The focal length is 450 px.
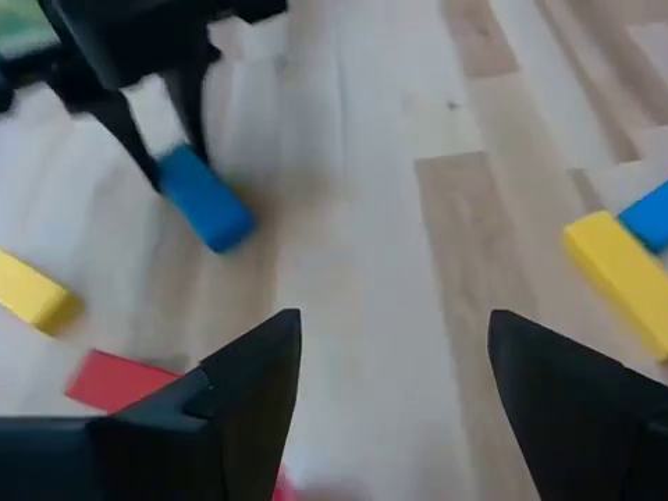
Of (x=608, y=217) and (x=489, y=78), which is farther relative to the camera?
(x=489, y=78)

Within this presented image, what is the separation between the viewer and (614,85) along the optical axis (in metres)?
0.296

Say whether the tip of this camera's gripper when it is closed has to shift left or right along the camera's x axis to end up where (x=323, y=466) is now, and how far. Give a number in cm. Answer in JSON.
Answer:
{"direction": "left", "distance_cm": 2.0}

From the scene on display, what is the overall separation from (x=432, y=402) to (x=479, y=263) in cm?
7.9

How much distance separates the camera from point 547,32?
34.1 cm

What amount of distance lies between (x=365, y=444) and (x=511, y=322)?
12.4 cm

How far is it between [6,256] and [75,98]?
0.113 meters

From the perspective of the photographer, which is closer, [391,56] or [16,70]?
[16,70]

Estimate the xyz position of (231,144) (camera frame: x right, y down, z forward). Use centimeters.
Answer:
(-7.2, -7.6, 32.5)

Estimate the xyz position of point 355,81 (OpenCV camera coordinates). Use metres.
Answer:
(0.017, -0.129, 0.344)

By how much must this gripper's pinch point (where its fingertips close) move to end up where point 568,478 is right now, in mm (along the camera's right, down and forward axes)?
(23, 18, -37)

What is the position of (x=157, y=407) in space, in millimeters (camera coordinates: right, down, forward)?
(-24, 22, 63)

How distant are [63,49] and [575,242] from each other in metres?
0.272

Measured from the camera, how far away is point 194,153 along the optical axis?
0.955 ft

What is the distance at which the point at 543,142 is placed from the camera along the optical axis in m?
0.277

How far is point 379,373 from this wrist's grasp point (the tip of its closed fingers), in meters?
0.110

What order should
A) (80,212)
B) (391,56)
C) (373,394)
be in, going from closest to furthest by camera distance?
(373,394), (80,212), (391,56)

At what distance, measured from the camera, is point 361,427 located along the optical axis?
19.9cm

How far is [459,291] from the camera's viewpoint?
229mm

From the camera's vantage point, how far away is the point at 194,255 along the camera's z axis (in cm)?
27.3

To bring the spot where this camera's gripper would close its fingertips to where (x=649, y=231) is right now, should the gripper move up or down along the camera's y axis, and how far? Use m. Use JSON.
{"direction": "up", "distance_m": 0.029}

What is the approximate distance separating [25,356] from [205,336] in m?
0.102

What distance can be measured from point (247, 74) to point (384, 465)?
0.311 metres

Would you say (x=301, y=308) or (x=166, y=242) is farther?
(x=166, y=242)

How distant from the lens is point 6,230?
0.312m

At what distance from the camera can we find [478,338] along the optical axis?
0.213m

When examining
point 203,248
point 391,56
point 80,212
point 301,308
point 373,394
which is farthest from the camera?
point 391,56
